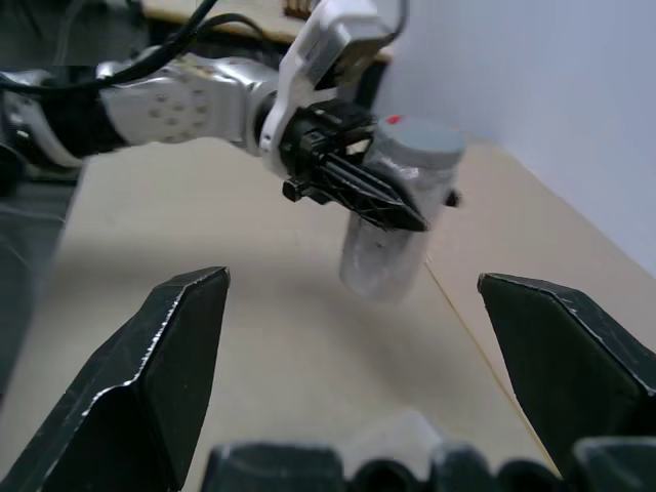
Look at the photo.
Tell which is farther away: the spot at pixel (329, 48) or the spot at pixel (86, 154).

the spot at pixel (86, 154)

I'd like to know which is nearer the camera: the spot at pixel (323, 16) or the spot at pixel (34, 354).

the spot at pixel (323, 16)

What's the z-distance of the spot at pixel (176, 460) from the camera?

6.6 cm

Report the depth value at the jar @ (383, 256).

26.8 cm

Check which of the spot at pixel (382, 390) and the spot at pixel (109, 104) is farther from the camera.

the spot at pixel (382, 390)

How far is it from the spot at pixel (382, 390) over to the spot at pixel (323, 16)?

26.7 cm

